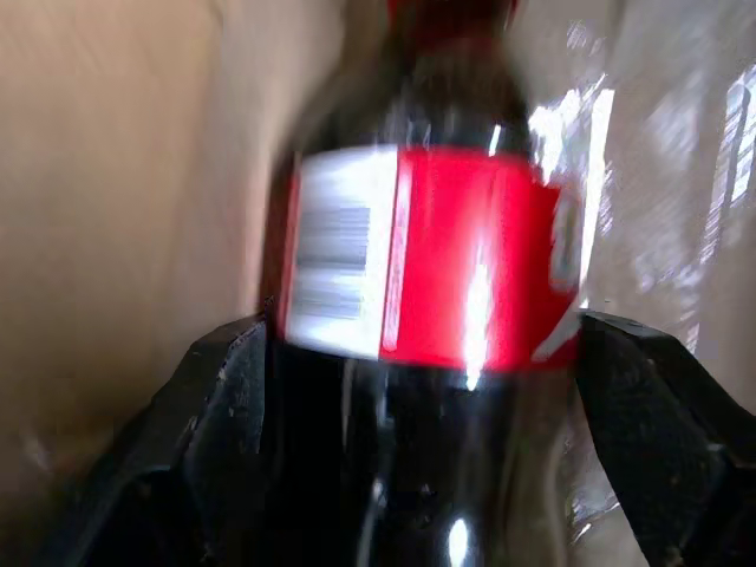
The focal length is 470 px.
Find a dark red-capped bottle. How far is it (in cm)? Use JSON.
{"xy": [423, 359], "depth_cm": 7.3}
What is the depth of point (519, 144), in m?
0.078
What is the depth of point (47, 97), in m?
0.081
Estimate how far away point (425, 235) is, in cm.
7.3
